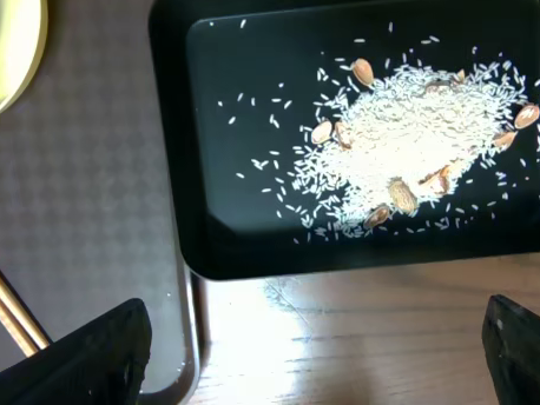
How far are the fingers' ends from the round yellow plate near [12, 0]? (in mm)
About 304 millimeters.
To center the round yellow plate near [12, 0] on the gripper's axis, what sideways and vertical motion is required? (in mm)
201 millimeters left, 82 millimeters up.
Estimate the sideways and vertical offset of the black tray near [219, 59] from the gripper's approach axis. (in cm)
6.4 centimeters left, 4.4 centimeters up.
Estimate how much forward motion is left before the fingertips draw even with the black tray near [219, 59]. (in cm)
About 21.1 centimeters.
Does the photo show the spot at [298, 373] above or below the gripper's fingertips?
Below.
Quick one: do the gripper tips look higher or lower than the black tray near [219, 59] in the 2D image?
Lower.
